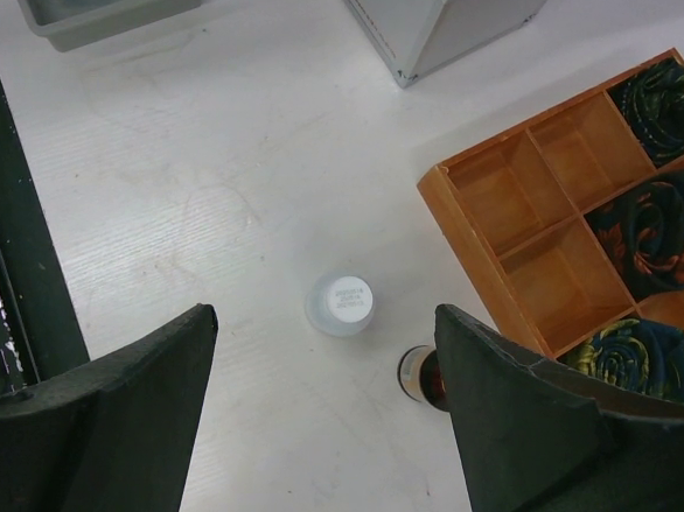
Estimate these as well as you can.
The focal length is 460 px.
estimated 3D distance, point (153, 363) to point (273, 407) - 27.6 cm.
estimated 3D distance, point (189, 413) to point (7, 114) - 38.2 cm.
estimated 3D distance, point (500, 139) to point (552, 316) - 15.8 cm.
point (500, 139) depth estimate - 37.1 cm.
sensor-to-point (552, 316) distance - 39.6 cm.
sensor-to-point (273, 407) distance - 35.2 cm.
